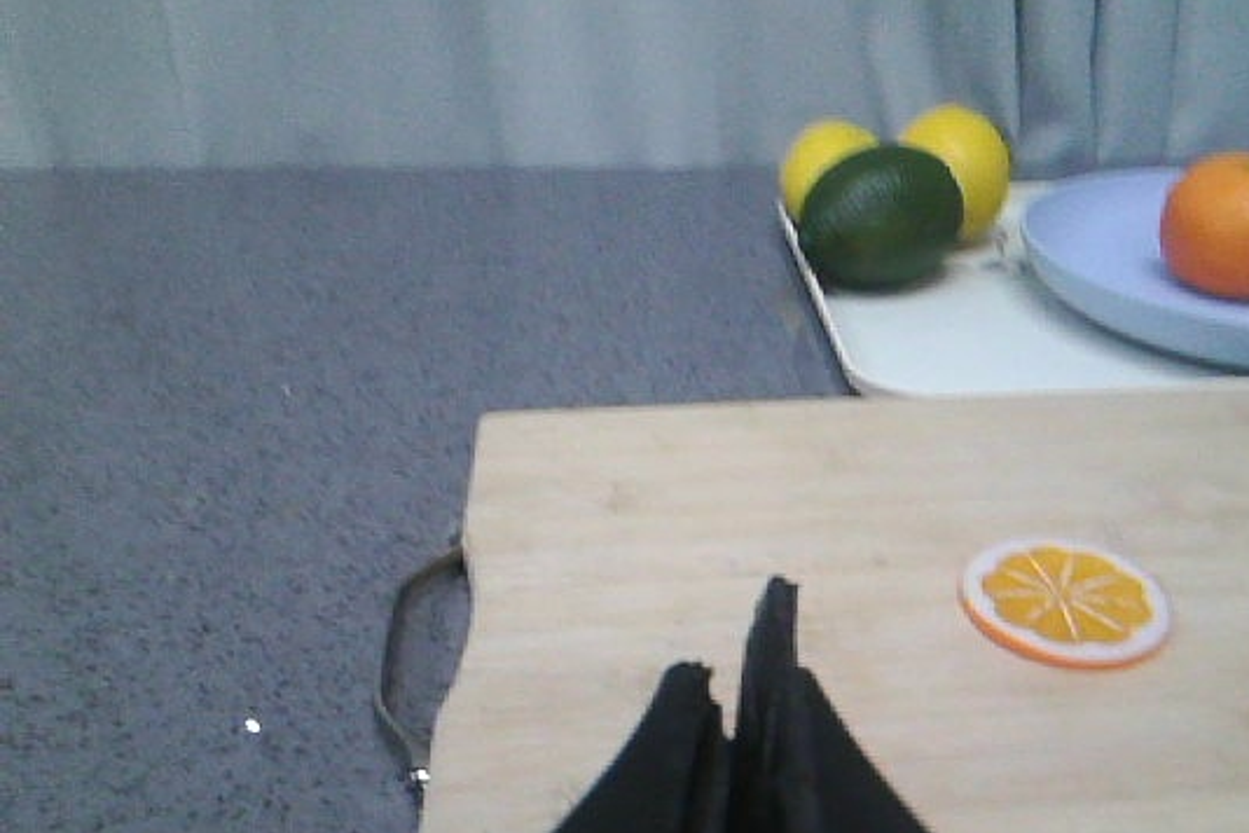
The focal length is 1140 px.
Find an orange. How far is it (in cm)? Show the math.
Position in the image: (1245, 223)
Endpoints: (1246, 153), (1246, 300)
Size in the image = 300 - 153 = 147 px
Real size ≈ 6.8 cm
Distance from the camera = focal length · real size / size in the image = 1140 · 6.8 / 147 = 52.7 cm
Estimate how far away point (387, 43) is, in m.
0.691
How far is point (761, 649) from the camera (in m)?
0.127
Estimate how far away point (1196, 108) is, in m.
0.793
